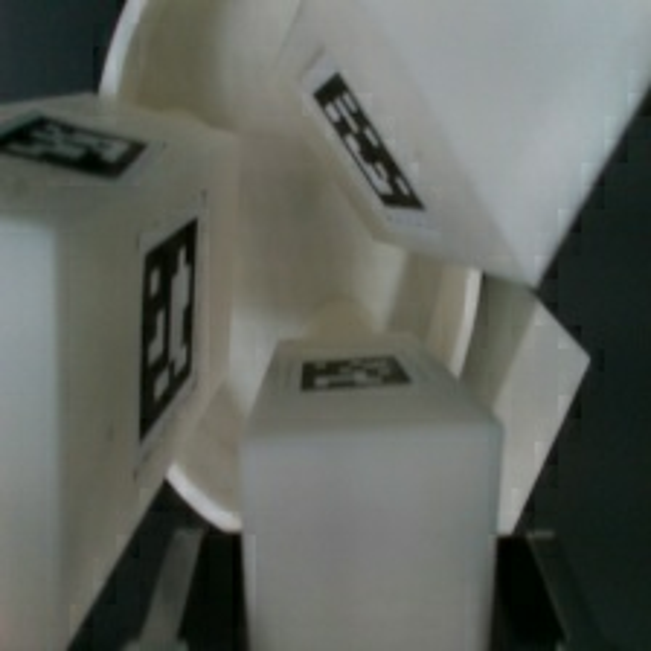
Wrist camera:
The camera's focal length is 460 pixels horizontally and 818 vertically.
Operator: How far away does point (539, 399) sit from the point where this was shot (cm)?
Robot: Its depth is about 13.5 centimetres.
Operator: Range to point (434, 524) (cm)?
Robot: The camera is 6.5 centimetres from point (434, 524).
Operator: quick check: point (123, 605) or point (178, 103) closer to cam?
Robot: It looks like point (178, 103) is nearer.
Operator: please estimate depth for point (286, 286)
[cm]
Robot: It's about 14.9 centimetres away.
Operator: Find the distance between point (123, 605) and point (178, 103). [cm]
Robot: About 10.6 centimetres, straight-line.
